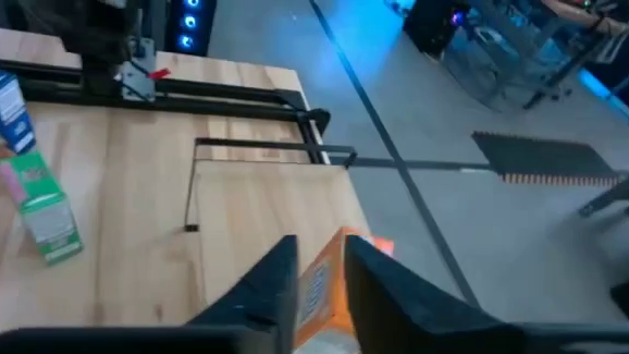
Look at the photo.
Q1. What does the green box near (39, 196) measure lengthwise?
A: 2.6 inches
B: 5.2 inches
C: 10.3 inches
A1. B

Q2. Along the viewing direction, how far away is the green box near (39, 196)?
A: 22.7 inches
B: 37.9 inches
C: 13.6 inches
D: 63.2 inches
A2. C

